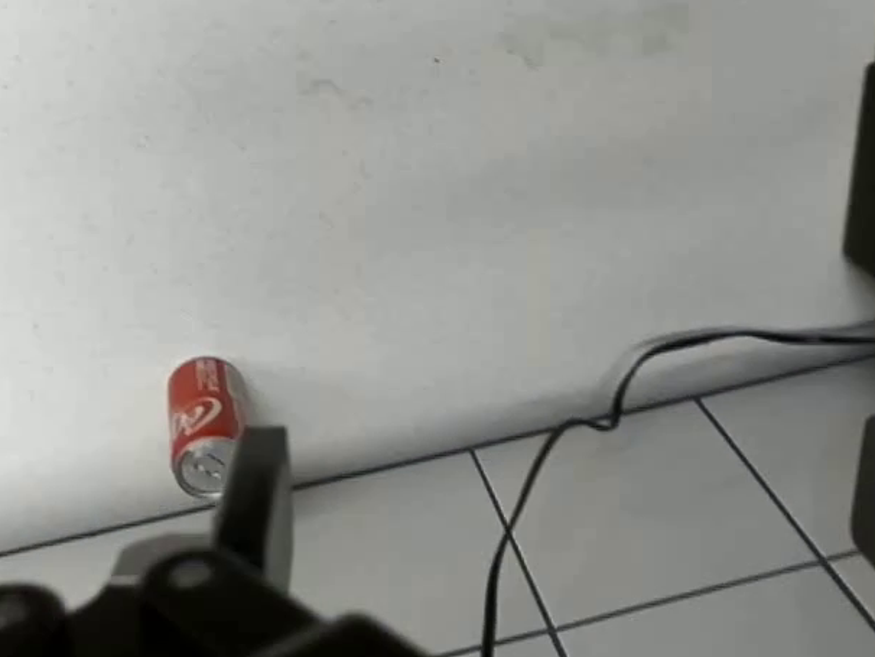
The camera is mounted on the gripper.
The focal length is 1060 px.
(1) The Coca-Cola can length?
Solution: That's around 105 mm.
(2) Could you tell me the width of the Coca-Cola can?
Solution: It's about 50 mm across.
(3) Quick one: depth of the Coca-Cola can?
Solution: Depth: 771 mm.
